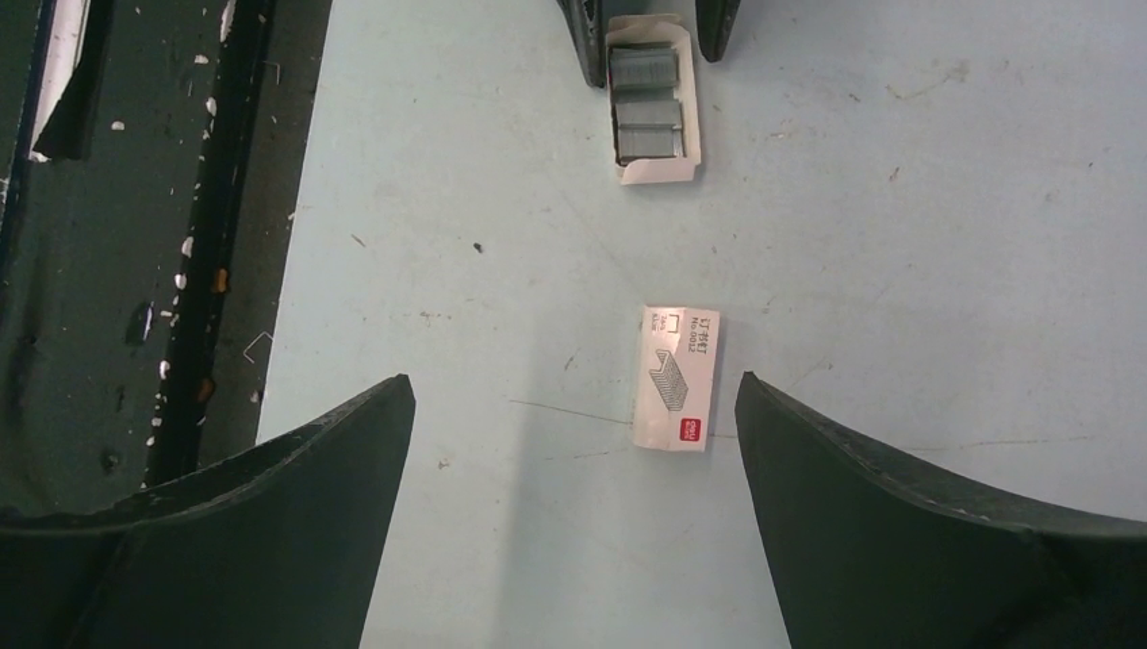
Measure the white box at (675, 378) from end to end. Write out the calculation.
Real size ≈ 5.3 cm
Edges: (669, 449), (682, 307)
Size in pixels = √((682 - 669)² + (449 - 307)²) = 143 px
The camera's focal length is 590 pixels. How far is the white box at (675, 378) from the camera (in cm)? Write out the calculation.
Depth = focal length × real size / size in pixels = 590 × 5.3 / 143 = 21.9 cm
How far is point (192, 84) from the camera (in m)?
0.216
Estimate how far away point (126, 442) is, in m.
0.212
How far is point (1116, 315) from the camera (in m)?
0.266
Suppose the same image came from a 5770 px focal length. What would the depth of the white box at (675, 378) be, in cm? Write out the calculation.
Depth = focal length × real size / size in pixels = 5770 × 5.3 / 143 = 213.9 cm
